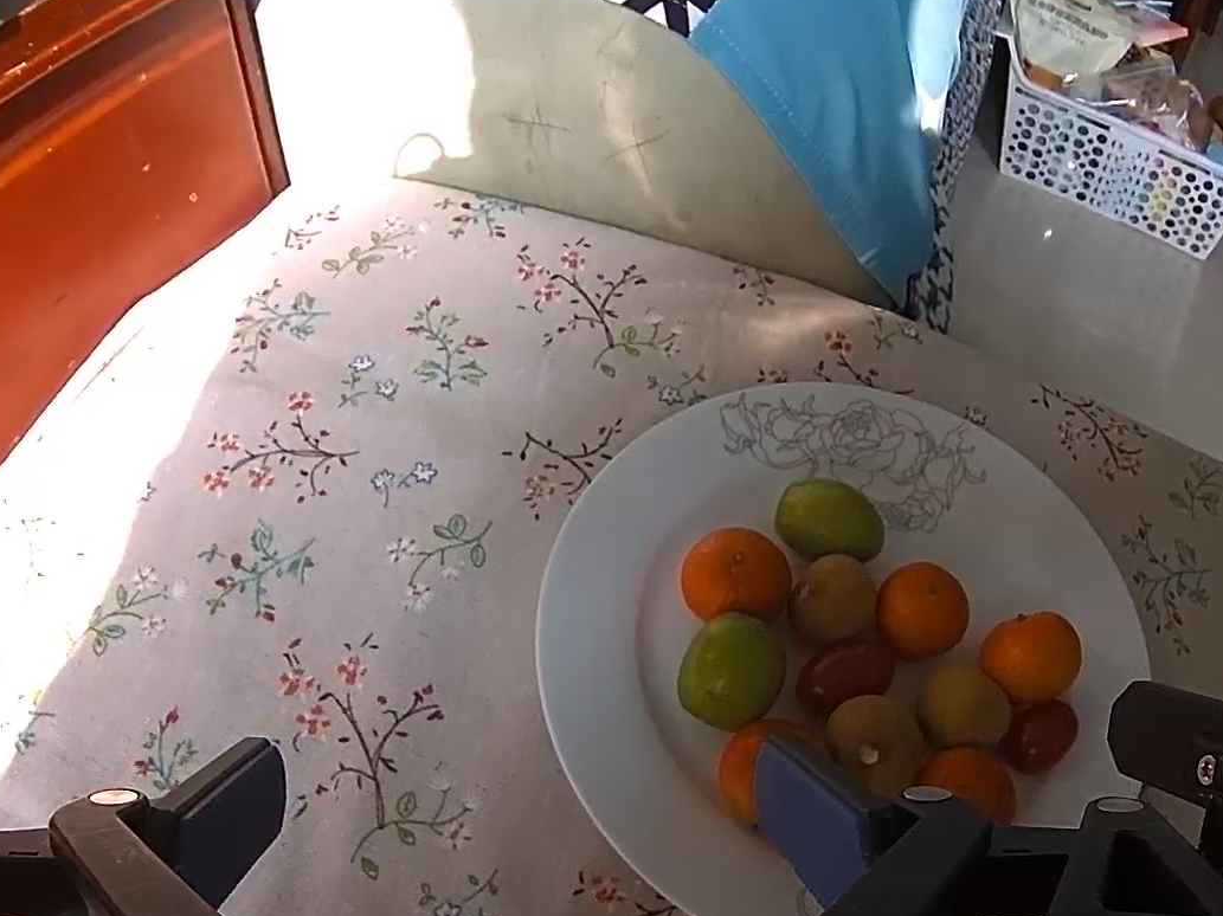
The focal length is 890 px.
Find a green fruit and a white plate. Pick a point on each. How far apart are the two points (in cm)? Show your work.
Green fruit: pixel (734, 657), depth: about 23.3 cm
White plate: pixel (958, 496), depth: about 28.5 cm
Difference in the image plane: about 10.7 cm
Depth difference = 28.5 - 23.3 = 5.2 cm
Straight-line distance = sqrt(difference in the image plane^2 + depth difference^2) = sqrt(10.7^2 + 5.2^2) = 11.9 cm
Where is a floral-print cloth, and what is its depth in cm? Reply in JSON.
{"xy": [287, 517], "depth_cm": 30.9}
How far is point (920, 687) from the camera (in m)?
0.250
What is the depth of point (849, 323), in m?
0.336
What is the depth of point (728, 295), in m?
0.348
